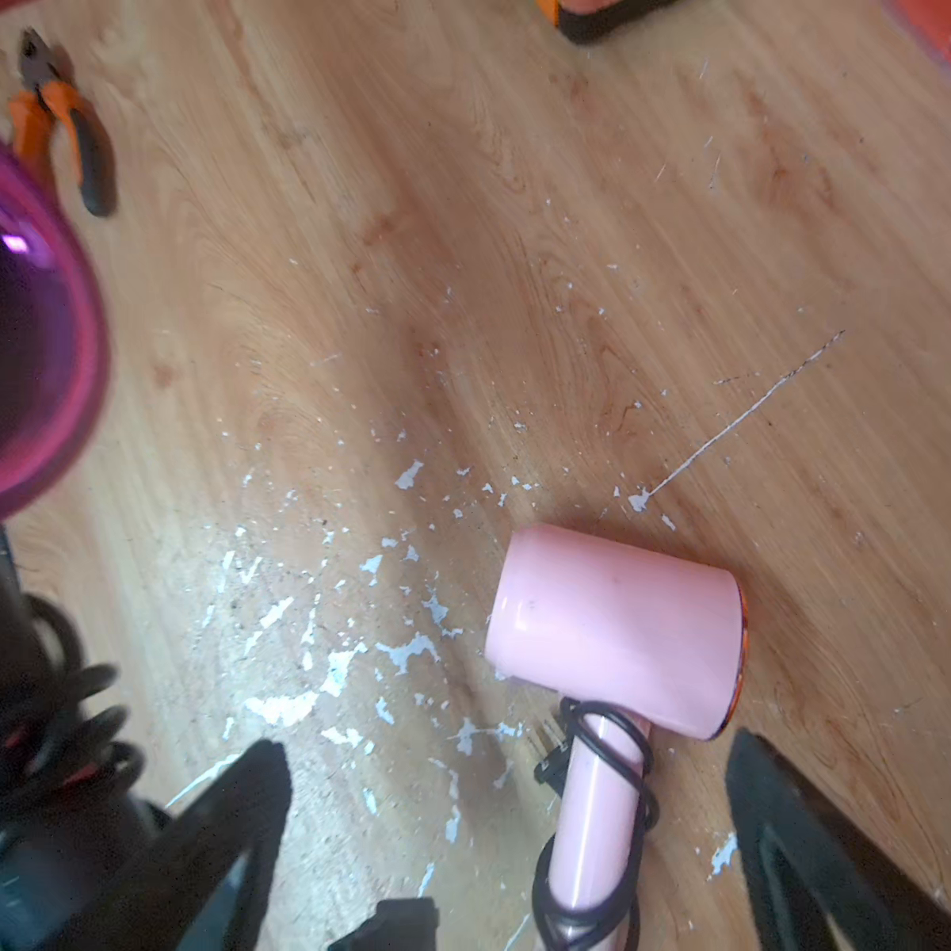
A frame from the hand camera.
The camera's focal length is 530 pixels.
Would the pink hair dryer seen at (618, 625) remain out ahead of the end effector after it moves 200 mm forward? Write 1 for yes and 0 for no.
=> 0
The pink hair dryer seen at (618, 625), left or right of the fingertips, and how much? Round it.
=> 5 cm to the right.
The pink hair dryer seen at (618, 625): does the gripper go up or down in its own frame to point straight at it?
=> Down.
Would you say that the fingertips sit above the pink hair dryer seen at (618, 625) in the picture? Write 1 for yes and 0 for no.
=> 0.
